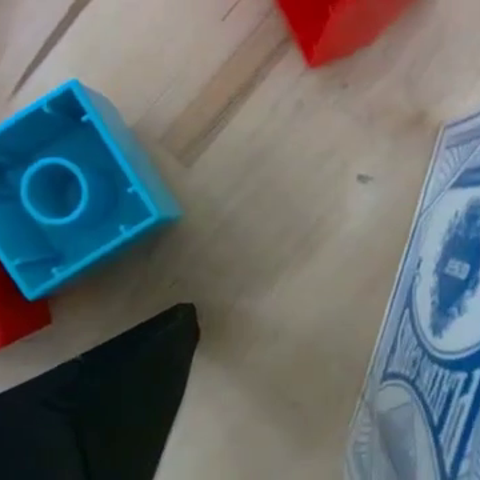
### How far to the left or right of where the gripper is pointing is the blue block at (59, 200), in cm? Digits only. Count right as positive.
-5.8

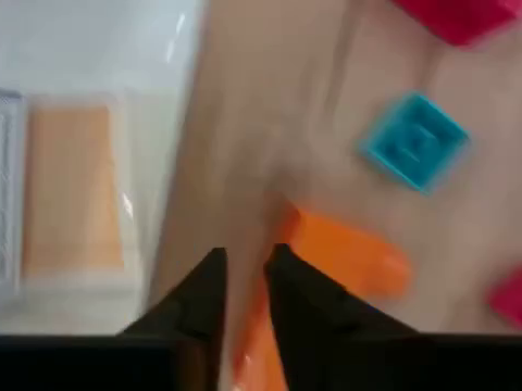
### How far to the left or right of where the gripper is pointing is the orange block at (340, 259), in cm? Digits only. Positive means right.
+4.3

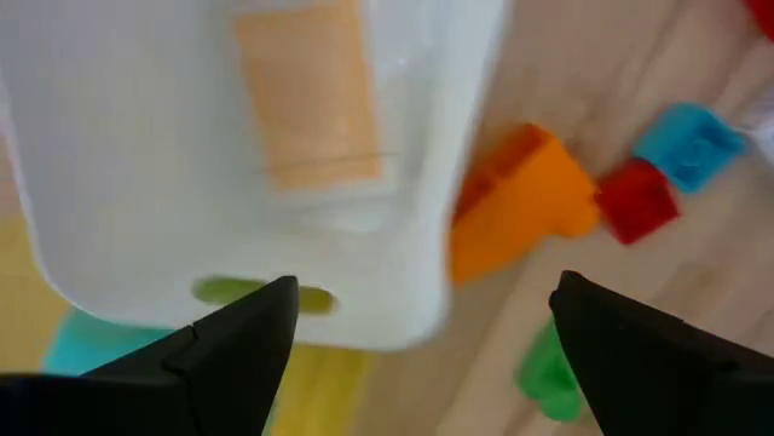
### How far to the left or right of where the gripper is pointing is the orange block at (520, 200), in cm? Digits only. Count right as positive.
+5.2

